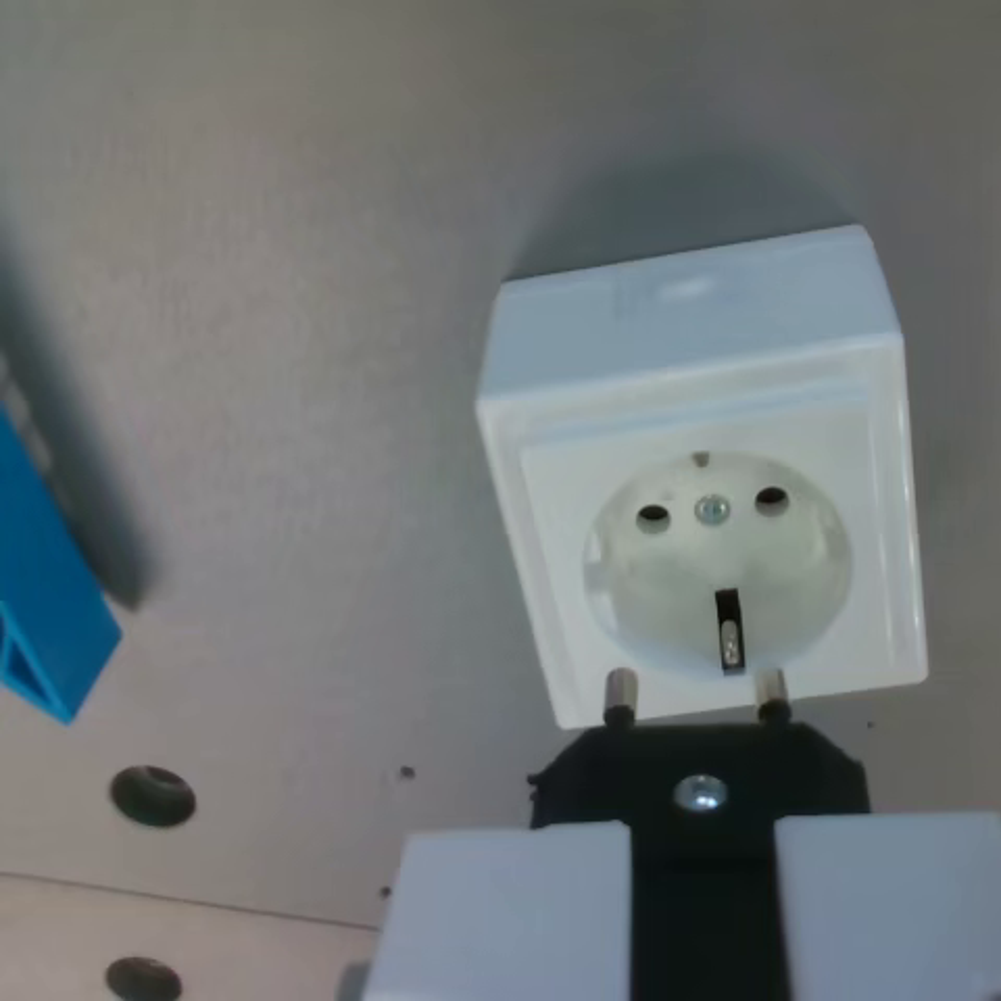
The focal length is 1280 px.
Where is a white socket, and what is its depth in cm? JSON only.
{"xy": [693, 416], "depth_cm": 17.6}
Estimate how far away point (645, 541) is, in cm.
20.3
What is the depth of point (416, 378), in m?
0.224
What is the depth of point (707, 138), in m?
0.203
